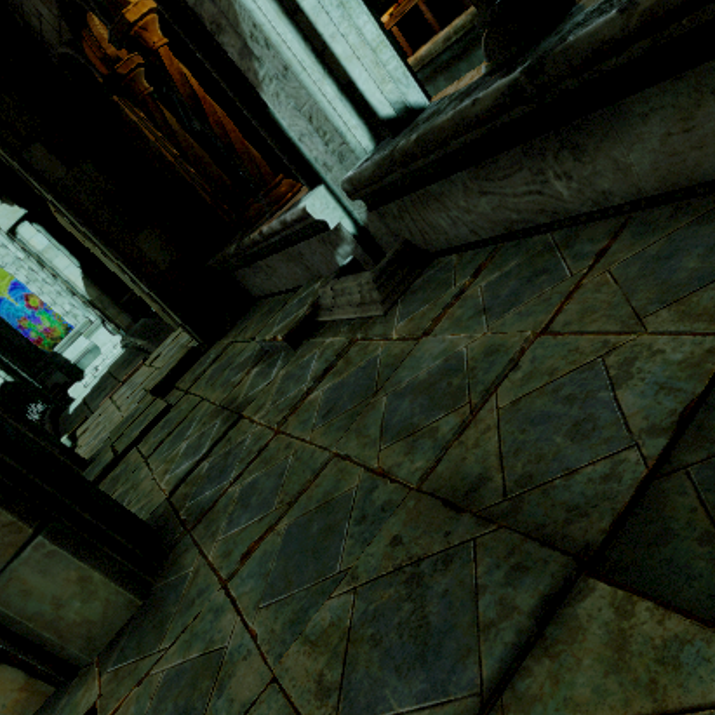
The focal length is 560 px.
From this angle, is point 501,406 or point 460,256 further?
point 460,256

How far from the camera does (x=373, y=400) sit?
2.83 m

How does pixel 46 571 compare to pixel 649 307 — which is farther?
pixel 46 571

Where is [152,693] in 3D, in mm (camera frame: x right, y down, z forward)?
(-875, 1431, 2226)

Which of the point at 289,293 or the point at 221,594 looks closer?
the point at 221,594

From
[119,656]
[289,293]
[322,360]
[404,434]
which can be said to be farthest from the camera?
[289,293]

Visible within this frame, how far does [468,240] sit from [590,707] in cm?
274

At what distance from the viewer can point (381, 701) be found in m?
1.40

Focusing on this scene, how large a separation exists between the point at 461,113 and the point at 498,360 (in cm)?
111

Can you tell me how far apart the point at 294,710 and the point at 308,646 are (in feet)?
0.64

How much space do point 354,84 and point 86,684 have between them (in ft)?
11.9

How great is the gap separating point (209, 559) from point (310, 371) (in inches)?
56.8

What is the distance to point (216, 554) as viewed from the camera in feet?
9.17

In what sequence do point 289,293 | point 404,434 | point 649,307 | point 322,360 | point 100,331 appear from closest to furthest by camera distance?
1. point 649,307
2. point 404,434
3. point 322,360
4. point 289,293
5. point 100,331

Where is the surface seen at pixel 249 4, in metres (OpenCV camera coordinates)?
(-0.61, -1.97, 3.37)

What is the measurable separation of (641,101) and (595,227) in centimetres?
61

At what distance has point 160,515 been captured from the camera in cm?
371

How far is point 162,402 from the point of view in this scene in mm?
6434

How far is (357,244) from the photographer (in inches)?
173

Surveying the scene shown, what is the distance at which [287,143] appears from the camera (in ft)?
14.4

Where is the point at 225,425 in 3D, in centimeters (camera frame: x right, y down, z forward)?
(-102, 54, 424)

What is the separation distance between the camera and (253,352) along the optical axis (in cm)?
539

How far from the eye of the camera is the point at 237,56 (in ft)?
12.5
